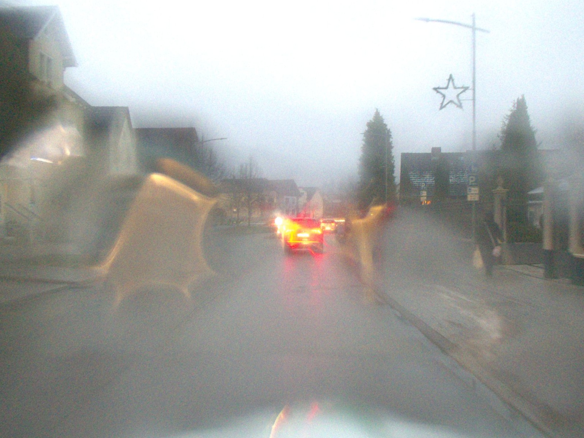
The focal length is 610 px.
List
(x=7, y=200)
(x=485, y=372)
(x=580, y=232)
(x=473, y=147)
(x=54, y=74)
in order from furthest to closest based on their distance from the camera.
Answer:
(x=54, y=74), (x=7, y=200), (x=473, y=147), (x=580, y=232), (x=485, y=372)

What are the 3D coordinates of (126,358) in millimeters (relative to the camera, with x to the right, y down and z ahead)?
(-1836, 1472, 6817)

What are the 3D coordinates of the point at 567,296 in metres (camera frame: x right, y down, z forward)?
(5.15, 1.37, 11.39)

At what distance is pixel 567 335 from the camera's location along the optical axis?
770 cm

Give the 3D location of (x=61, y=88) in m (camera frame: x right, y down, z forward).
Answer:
(-14.30, -7.72, 38.18)

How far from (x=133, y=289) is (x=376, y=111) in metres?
49.7

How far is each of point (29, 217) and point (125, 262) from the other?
11555mm

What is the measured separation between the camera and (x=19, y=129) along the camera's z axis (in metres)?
19.5

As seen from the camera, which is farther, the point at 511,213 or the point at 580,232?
the point at 511,213

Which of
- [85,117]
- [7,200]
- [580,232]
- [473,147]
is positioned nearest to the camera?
[580,232]

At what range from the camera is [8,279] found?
15.8m

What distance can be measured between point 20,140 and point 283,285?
11.3 meters

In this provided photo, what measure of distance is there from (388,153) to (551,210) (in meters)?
44.7

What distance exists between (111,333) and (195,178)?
41.2 m

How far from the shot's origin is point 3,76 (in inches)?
797

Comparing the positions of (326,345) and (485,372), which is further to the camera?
(326,345)

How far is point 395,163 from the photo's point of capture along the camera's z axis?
197 ft

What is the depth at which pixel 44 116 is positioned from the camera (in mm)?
21362

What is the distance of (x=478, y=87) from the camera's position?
21.5 m

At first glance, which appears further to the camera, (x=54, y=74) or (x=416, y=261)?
(x=54, y=74)

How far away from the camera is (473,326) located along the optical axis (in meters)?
8.62

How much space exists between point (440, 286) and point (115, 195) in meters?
38.5

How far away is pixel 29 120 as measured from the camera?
21.1 meters
